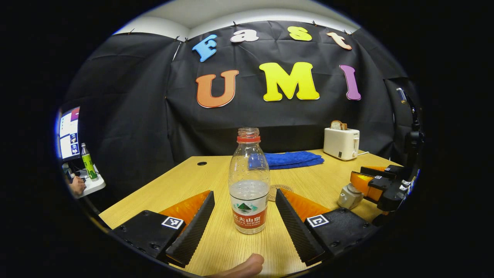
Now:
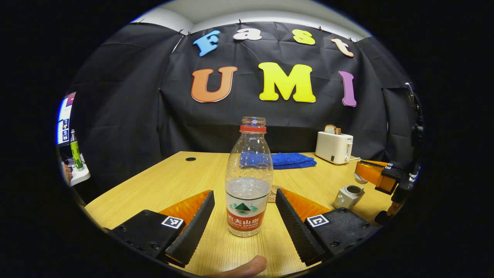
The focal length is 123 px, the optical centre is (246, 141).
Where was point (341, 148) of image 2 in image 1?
[348, 143]
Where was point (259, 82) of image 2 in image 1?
[261, 83]
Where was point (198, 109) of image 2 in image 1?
[205, 115]
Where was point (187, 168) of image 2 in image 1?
[199, 172]
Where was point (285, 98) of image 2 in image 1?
[289, 97]
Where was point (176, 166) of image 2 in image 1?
[189, 171]
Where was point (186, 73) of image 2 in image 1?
[190, 80]
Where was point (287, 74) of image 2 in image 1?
[288, 73]
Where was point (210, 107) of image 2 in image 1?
[217, 112]
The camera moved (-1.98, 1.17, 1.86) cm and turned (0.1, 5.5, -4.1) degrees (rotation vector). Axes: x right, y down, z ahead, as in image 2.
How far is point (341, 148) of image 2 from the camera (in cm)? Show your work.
In image 1: (348, 143)
Lens distortion: too large to triangulate
Estimated depth ≈ 45.0 cm
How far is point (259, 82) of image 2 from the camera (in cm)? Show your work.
In image 1: (261, 83)
Lens distortion: too large to triangulate
Estimated depth ≈ 63.9 cm
